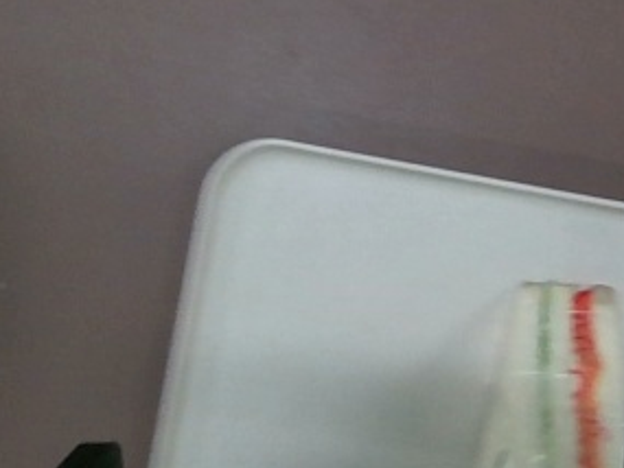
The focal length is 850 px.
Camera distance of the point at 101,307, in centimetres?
~44.5 centimetres
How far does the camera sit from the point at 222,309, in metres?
~0.437 metres
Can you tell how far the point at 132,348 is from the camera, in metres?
~0.444 metres
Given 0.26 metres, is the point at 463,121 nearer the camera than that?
no
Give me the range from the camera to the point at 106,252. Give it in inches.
~17.5 inches
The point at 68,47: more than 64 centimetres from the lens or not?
no
